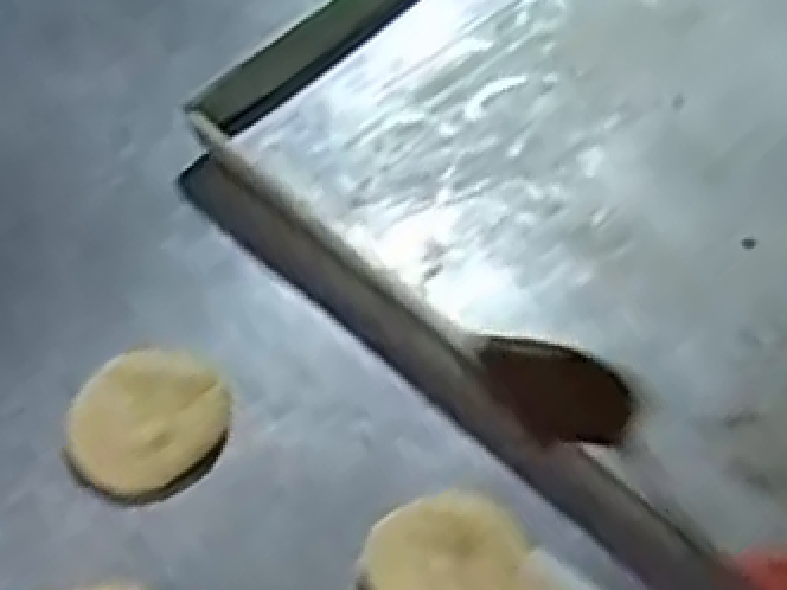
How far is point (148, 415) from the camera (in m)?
0.669
